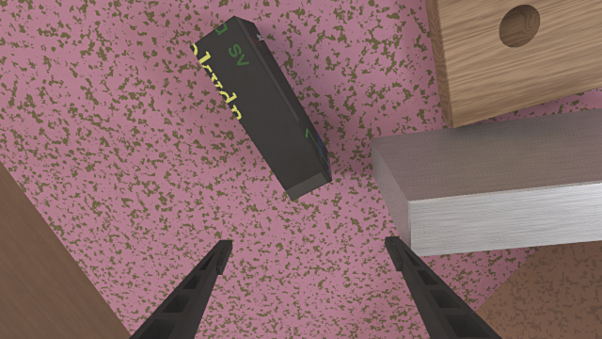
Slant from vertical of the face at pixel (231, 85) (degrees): 90°
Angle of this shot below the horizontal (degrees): 67°
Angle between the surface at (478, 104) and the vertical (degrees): 90°
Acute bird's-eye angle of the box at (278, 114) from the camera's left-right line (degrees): 60°
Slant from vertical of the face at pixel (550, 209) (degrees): 90°
